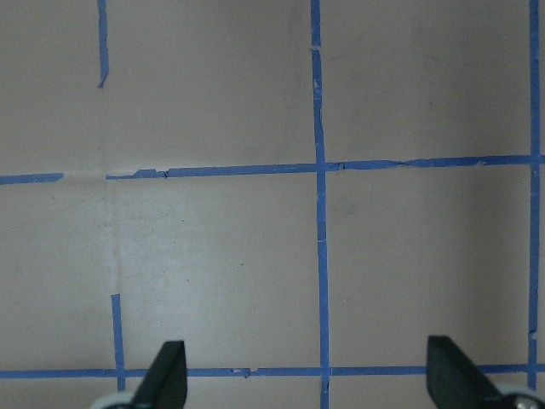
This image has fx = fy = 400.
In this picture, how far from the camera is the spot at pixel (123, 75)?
45.6 cm

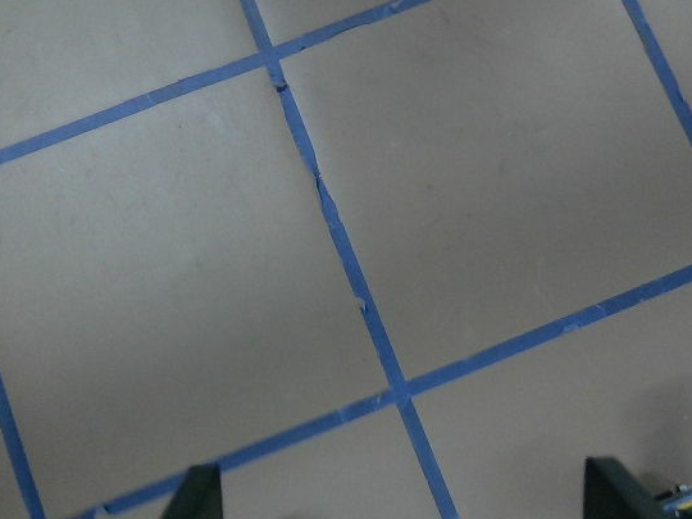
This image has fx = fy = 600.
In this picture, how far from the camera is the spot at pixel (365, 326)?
37.9 cm

